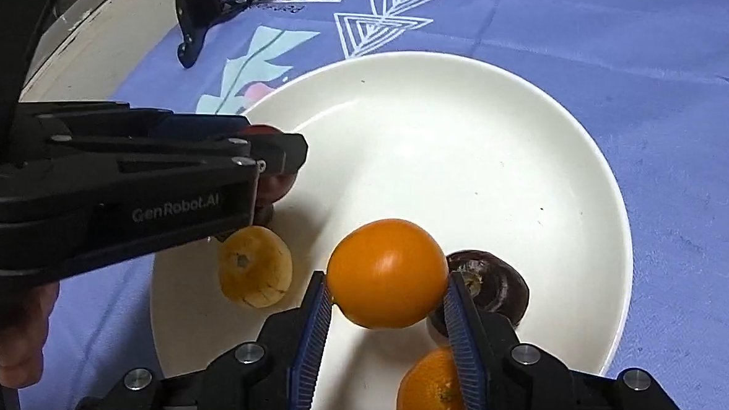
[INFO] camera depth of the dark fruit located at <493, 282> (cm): 15.4
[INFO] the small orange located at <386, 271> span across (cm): 3.4
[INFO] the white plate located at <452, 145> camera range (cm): 22.5
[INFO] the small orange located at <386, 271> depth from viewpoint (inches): 4.0
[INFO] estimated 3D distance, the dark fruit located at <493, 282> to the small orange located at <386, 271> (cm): 7.1
